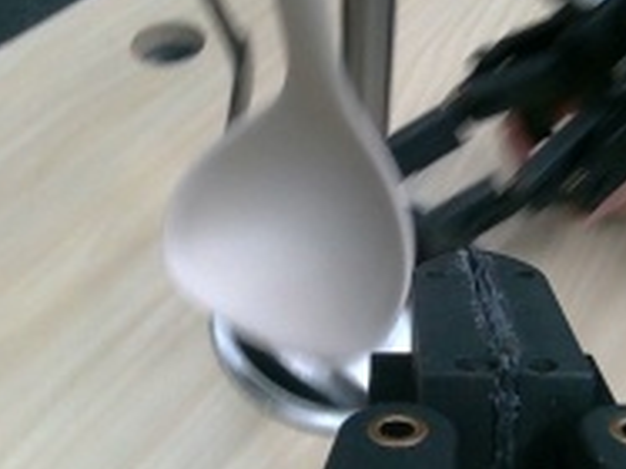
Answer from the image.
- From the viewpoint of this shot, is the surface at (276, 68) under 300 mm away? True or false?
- False.
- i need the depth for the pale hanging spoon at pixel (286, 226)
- About 242 mm.
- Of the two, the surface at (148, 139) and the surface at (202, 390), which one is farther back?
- The surface at (148, 139) is further.
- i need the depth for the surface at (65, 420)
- About 340 mm.
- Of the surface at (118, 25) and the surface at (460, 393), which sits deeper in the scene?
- The surface at (118, 25) is farther.
